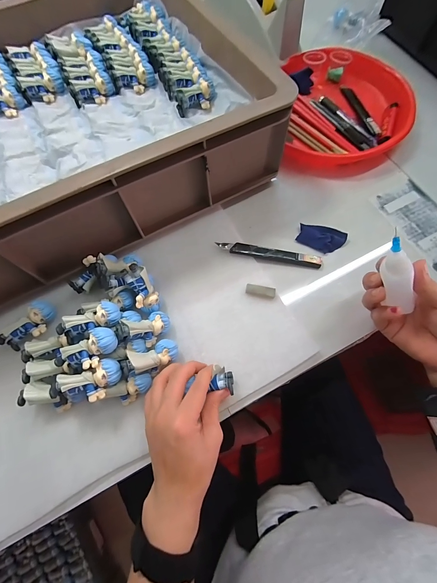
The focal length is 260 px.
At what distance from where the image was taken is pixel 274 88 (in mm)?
295

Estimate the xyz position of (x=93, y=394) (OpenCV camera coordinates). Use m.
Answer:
(-0.124, 0.101, 0.258)

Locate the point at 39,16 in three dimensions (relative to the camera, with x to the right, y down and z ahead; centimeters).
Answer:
(-28.3, -43.4, 41.0)

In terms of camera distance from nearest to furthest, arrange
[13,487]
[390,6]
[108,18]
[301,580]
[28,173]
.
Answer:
[301,580]
[13,487]
[28,173]
[108,18]
[390,6]

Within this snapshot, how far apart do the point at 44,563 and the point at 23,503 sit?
0.843 m

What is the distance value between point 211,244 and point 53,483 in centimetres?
32.0

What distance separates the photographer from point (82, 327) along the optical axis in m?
0.281

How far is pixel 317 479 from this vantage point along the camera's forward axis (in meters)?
0.358

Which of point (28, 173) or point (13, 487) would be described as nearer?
point (13, 487)

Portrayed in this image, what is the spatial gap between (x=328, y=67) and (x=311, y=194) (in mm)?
263

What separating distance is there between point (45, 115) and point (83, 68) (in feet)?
0.289

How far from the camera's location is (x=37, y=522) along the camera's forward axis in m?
0.256

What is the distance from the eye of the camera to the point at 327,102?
1.420 ft

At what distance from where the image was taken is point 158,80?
400mm

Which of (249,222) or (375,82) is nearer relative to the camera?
(249,222)

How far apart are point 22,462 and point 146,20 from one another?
25.25 inches

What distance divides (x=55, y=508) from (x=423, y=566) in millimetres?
316

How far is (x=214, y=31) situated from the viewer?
0.348 metres

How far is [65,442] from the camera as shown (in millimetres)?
283

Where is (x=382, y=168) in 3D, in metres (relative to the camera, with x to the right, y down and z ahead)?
(0.251, -0.188, 0.398)

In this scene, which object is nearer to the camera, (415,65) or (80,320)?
(80,320)

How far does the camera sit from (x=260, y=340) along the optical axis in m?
0.314

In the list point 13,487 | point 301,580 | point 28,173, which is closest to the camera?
point 301,580
